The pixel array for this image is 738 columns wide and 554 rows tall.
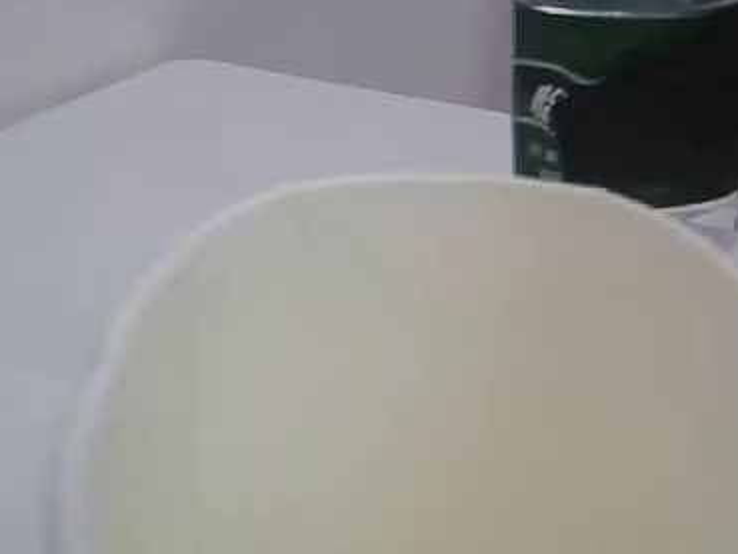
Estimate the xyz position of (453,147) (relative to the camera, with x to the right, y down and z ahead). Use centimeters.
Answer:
(5.0, -7.7, 58.5)

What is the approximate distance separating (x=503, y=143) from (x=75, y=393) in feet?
1.08

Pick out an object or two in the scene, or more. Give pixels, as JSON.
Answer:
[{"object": "dark green printed label band", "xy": [575, 63]}]

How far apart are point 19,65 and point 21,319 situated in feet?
0.79

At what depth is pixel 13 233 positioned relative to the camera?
461 mm

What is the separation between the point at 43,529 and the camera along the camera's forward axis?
11.62 inches

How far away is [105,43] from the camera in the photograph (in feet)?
2.10

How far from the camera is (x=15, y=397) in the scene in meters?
0.35

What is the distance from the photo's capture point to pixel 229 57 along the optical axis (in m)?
0.74

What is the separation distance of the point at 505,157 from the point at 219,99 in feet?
0.62

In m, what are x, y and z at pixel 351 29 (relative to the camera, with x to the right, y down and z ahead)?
(-0.015, -0.211, 0.846)

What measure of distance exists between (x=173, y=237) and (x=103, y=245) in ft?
0.10

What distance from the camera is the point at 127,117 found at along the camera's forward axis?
0.60m

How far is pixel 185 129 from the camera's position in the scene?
1.928ft

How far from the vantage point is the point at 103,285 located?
0.42 m
